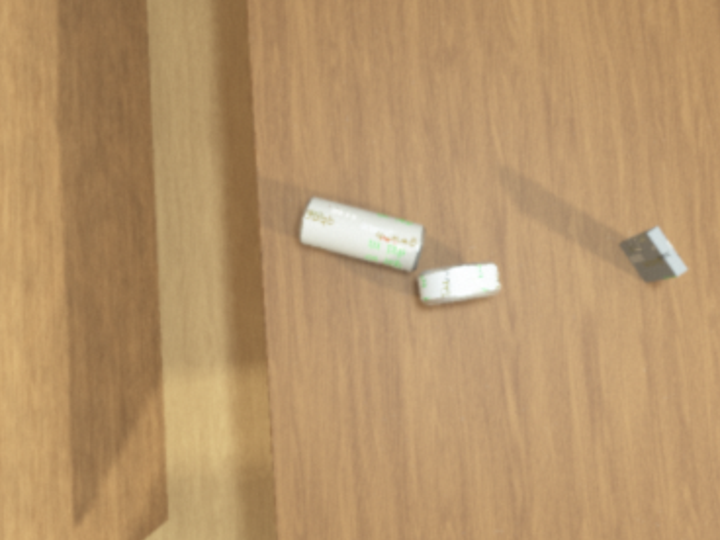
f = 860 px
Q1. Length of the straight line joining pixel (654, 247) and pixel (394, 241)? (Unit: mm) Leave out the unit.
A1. 267

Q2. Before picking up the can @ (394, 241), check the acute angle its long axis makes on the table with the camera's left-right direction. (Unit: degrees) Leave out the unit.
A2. 15

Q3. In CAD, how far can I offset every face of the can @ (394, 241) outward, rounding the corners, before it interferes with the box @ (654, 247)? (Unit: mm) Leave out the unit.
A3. 217

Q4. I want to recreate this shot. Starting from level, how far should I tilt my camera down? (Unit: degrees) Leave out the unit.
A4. 85

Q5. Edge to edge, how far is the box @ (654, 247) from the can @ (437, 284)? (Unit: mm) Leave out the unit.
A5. 146

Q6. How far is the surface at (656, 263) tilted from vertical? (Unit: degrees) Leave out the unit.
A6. 1

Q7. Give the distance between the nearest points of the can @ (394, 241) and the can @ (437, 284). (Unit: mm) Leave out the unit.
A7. 7

